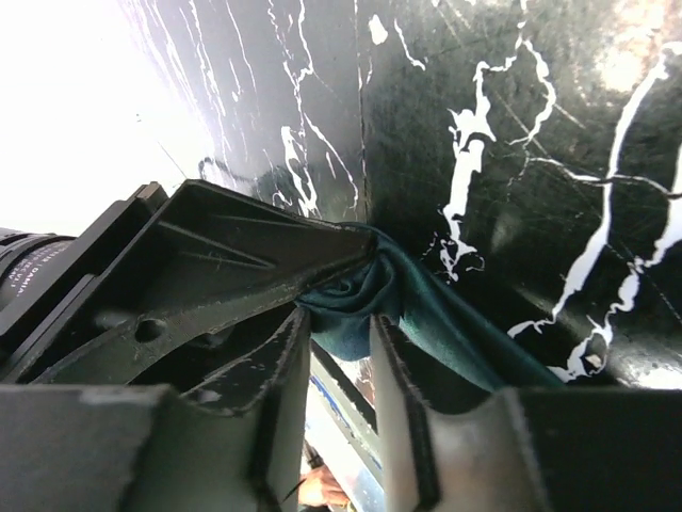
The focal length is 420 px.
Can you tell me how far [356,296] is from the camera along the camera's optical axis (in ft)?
0.459

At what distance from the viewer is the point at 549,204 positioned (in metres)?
0.088

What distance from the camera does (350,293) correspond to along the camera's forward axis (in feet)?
0.462

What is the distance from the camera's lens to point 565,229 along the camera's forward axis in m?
0.088

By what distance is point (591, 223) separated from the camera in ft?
0.268

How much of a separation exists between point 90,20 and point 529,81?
0.684 metres

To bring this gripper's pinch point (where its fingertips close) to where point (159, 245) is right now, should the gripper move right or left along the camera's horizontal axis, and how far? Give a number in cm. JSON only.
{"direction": "left", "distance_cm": 6.6}

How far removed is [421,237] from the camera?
0.136 m

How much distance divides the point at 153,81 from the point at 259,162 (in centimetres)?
23.0

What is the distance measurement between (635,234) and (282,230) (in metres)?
0.111

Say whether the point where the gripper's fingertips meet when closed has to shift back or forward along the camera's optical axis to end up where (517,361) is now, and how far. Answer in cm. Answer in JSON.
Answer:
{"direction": "back", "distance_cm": 3.0}

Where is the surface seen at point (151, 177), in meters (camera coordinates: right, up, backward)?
(-0.366, 0.157, -0.786)

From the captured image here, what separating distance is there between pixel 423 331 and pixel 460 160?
0.069 meters

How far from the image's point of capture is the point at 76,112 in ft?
2.114

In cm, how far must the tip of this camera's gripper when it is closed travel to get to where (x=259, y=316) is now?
4.1

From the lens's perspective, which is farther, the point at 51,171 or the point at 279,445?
the point at 51,171

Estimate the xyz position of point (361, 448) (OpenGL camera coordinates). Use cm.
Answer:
(1.6, -18.0, -39.9)

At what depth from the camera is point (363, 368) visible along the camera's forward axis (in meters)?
0.272

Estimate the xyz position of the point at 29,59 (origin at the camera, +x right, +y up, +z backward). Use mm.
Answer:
(-436, 278, -570)

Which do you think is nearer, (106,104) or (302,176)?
(302,176)

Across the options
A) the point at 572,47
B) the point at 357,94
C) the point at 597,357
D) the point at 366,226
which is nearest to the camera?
the point at 572,47

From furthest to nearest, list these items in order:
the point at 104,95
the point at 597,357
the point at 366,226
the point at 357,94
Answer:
the point at 104,95
the point at 366,226
the point at 357,94
the point at 597,357

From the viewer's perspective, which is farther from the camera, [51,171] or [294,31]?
[51,171]

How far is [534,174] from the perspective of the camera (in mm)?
87

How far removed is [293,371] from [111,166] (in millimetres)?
774

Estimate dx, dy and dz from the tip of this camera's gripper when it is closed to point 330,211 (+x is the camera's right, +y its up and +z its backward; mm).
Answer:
(-5, 41, -40)
